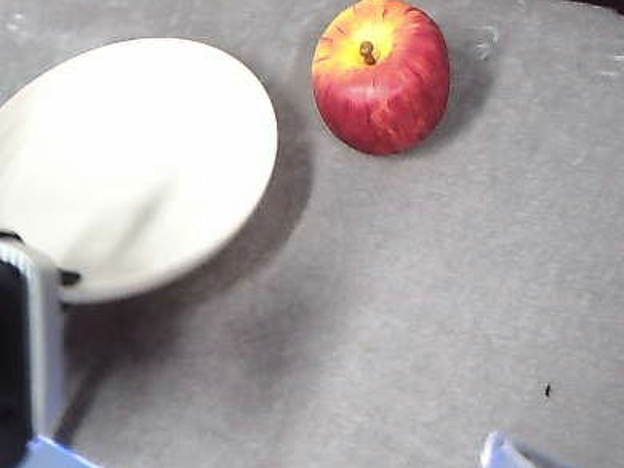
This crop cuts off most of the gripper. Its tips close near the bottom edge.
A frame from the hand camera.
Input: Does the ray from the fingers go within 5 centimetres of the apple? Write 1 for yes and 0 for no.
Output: 0
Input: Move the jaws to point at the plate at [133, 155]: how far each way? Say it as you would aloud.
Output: Seven centimetres left, then zero centimetres up.
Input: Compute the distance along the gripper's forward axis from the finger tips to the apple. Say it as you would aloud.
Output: Twenty-five centimetres.
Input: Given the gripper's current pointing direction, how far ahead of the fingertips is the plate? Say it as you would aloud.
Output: Thirty-five centimetres.
